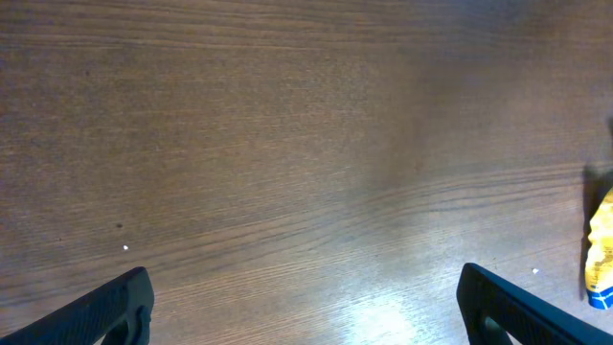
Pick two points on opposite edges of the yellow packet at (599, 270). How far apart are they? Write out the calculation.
Actual size: about 13.5 cm
Edges: (599, 207), (599, 308)
Size in pixels = 308 - 207 = 101 px
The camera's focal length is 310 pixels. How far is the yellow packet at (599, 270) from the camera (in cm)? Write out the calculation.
Distance from the camera = focal length * actual size / size in pixels = 310 * 13.5 / 101 = 41.4 cm
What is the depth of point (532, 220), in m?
0.366
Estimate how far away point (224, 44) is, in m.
0.238
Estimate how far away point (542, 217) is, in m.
0.372
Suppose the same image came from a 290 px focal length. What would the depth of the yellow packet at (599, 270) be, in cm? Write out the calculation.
Distance from the camera = focal length * actual size / size in pixels = 290 * 13.5 / 101 = 38.8 cm
